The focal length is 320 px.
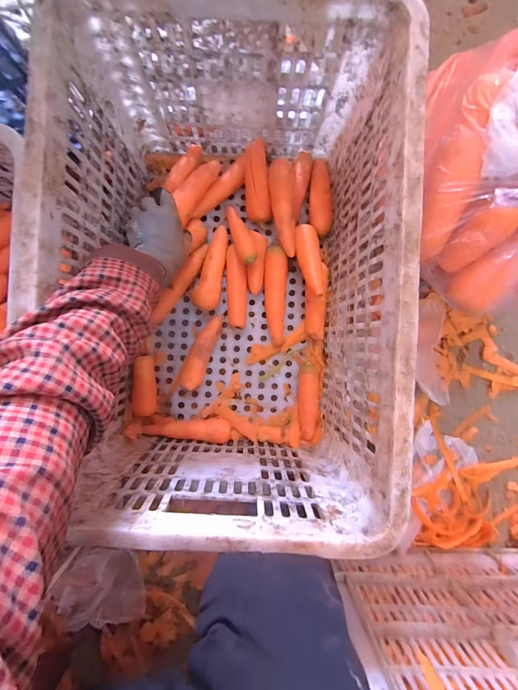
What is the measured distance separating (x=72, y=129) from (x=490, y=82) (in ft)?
1.314

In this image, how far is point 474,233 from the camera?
32.3 cm

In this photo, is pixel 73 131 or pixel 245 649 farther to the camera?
pixel 73 131

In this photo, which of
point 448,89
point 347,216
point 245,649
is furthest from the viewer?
point 347,216

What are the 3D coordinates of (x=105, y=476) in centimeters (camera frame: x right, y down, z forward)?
(-18.4, 15.7, 38.4)

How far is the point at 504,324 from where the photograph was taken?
0.582 m

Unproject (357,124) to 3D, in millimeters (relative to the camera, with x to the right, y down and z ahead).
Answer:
(127, -287, 415)

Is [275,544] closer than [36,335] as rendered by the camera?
No

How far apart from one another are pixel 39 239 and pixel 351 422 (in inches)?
15.13

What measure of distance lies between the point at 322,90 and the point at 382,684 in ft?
2.243

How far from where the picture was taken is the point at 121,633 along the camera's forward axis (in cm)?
57.6

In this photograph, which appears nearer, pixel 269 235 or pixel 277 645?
pixel 277 645

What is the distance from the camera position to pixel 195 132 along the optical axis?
480mm

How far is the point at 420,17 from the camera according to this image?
11.37 inches

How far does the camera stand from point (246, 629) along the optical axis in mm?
210

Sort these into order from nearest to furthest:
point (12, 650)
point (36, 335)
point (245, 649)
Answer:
1. point (12, 650)
2. point (245, 649)
3. point (36, 335)

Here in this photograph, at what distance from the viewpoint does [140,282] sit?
0.324 metres

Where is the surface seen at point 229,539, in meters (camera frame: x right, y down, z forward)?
(-0.028, 0.175, 0.296)

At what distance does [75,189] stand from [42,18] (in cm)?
14.0

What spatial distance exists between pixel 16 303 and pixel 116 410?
0.227 m

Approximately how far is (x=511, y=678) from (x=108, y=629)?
0.591 metres

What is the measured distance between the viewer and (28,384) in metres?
0.205

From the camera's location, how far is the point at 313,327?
20.65 inches
